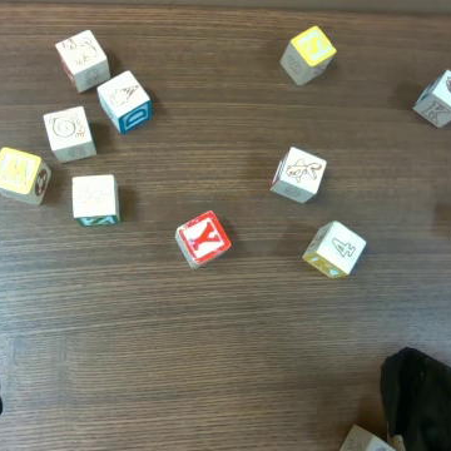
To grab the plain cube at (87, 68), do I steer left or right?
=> left
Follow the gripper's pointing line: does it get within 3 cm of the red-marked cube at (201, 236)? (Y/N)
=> N
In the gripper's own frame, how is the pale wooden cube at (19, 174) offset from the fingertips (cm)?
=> 12.7 cm to the left, 2.2 cm down and 20.5 cm forward
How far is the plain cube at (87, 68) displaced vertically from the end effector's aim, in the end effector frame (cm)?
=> 4.4 cm up
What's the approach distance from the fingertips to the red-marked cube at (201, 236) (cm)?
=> 18.8 cm
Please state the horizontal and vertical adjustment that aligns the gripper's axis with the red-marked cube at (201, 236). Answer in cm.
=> 0.3 cm to the right and 6.2 cm down
